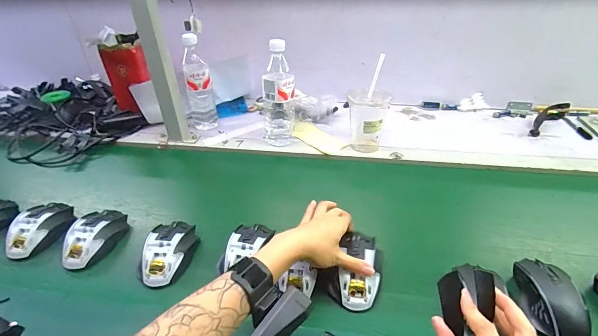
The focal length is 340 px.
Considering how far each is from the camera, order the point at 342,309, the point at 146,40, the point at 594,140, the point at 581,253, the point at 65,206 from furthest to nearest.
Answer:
the point at 594,140 > the point at 146,40 > the point at 65,206 > the point at 581,253 > the point at 342,309

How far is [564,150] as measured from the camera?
2.396 feet

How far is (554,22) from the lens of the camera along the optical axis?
78.7 centimetres

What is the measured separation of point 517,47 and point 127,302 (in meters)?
0.974

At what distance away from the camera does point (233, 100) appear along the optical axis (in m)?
0.998

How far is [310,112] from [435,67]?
1.152 ft

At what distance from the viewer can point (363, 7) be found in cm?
85.0

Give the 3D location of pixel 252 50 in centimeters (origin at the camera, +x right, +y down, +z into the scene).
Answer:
(-12.2, -31.0, 90.7)

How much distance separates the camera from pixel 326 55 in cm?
92.3

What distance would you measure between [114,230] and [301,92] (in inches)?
22.69

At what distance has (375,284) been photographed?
1.494ft

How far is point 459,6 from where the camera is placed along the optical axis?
81.7 centimetres

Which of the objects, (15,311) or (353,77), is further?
(353,77)

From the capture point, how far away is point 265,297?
36.2cm

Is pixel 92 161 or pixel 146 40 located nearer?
pixel 146 40

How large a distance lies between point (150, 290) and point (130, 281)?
3.2cm

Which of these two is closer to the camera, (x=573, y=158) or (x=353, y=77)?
(x=573, y=158)

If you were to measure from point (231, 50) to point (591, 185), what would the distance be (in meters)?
0.826

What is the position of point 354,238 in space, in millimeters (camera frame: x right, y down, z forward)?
(81, 103, 500)

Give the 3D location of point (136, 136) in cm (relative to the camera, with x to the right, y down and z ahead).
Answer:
(-39.7, -7.7, 83.9)

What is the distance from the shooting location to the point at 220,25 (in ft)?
2.799

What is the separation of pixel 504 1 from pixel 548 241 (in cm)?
57.0

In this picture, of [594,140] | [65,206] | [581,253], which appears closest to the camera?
[581,253]
